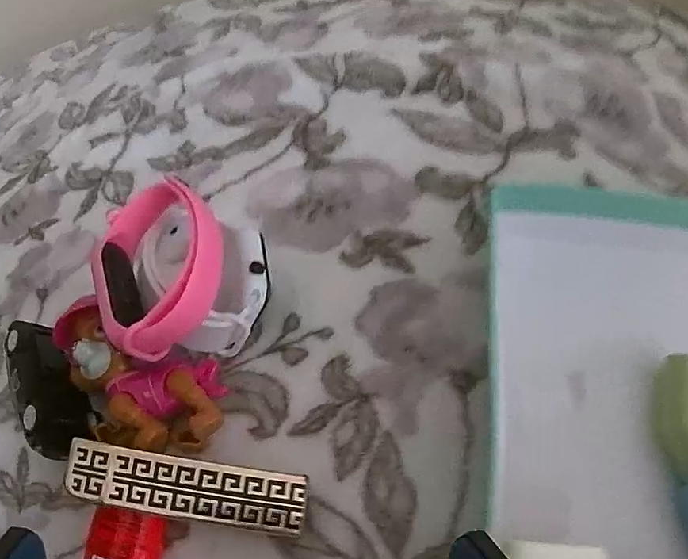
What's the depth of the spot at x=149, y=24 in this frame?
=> 16.2 in
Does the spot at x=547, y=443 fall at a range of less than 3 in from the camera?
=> no
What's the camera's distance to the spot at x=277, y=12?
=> 14.1 in
